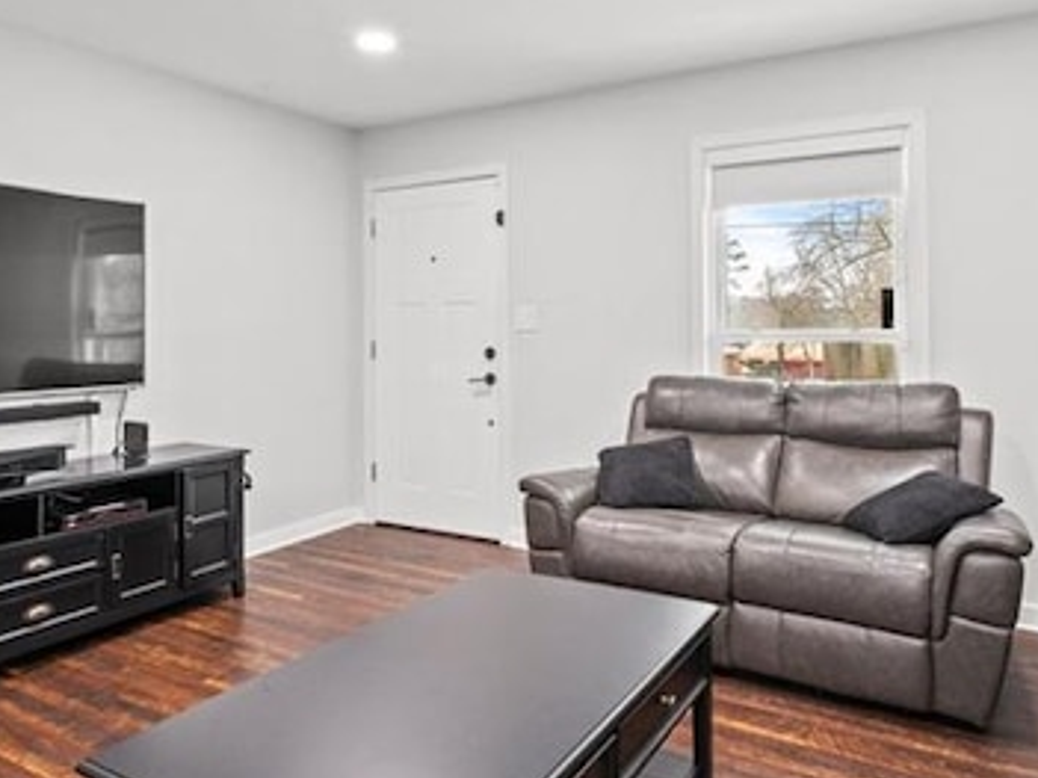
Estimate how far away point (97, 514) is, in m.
3.264
